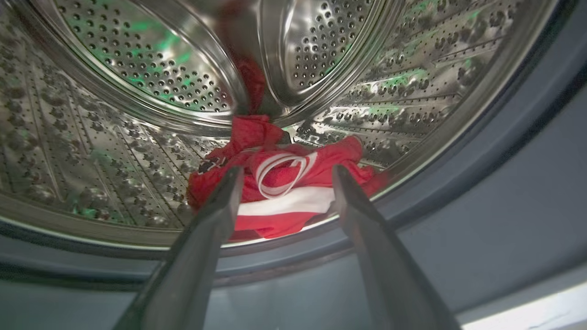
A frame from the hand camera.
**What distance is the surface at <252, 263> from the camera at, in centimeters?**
About 18.3 centimeters

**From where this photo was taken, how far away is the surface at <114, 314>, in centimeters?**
About 13.0 centimeters

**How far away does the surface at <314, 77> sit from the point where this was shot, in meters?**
About 0.401 meters

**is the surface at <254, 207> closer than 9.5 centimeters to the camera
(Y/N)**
N

